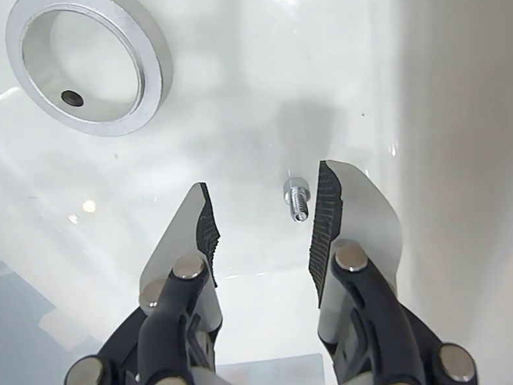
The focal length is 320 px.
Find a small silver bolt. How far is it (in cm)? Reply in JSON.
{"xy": [297, 200], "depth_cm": 14.4}
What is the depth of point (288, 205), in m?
0.16
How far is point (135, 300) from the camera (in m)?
0.21
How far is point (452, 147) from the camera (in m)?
0.10
